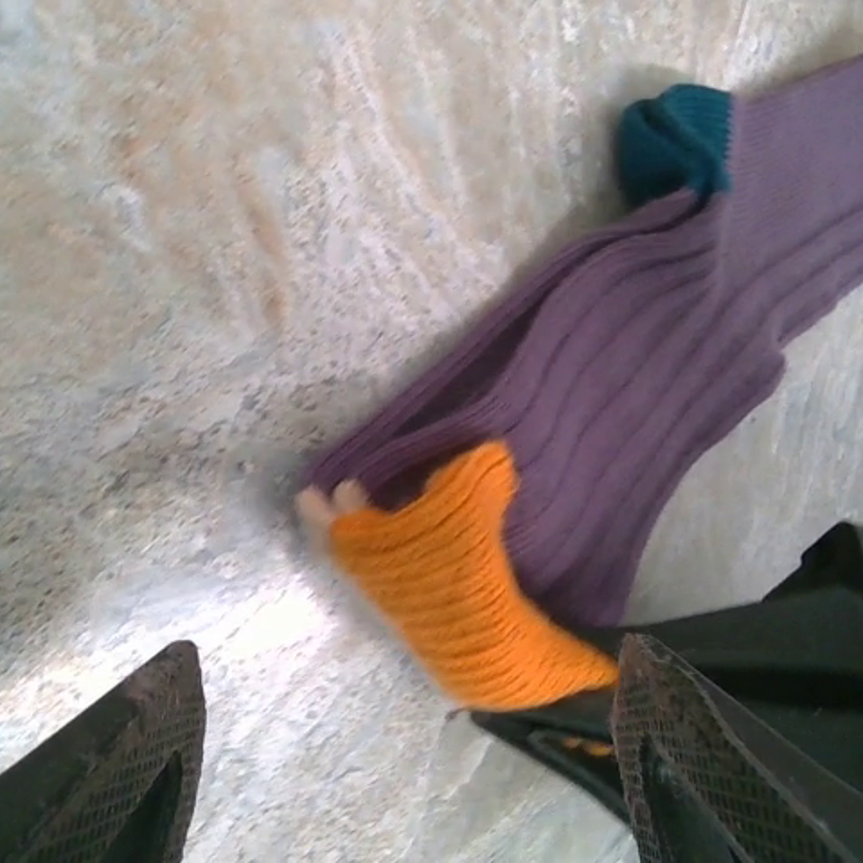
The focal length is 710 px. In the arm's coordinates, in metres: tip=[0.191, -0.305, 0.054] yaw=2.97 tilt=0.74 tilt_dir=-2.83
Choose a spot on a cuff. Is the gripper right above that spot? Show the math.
Cuff: at (462, 583)
Going straight down, the gripper lands at: (254, 581)
Offset right in the image: about 0.025 m
Offset up in the image: about 0.002 m
Image right, in the arm's axes = (cos(yaw), sin(yaw)) = (cos(2.97), sin(2.97)) = (-0.985, 0.171)
Image up, in the arm's axes = (-sin(yaw), cos(yaw)) = (-0.171, -0.985)
Move = offset right * image right + offset up * image up = 0.025 * (-0.985, 0.171) + 0.002 * (-0.171, -0.985) = (-0.025, 0.002) m
Target = tip + move = (0.191, -0.305) + (-0.025, 0.002) = (0.166, -0.303) m
Distance to move = sqrt((-0.025)^2 + 0.002^2) = 0.025 m
Lined up (within 0.02 m)? 0.025 >= 0.02, so no
